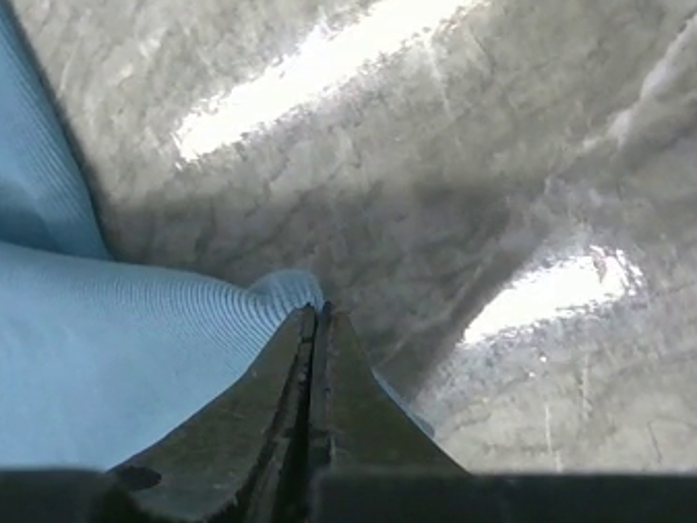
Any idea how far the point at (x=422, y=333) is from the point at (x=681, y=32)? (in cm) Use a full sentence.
distance from the point at (x=422, y=333) to the point at (x=681, y=32) is roughly 9.4 cm
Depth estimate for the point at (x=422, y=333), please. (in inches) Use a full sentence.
In this image, the depth of the point at (x=422, y=333) is roughly 8.3 in.
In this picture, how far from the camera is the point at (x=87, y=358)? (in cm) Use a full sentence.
In this image, the depth of the point at (x=87, y=358) is roughly 23.9 cm.
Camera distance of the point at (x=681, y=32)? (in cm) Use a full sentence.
The point at (x=681, y=32) lies at roughly 15.8 cm from the camera.
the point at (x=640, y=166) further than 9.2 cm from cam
Yes.
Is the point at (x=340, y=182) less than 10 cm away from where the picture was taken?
No.
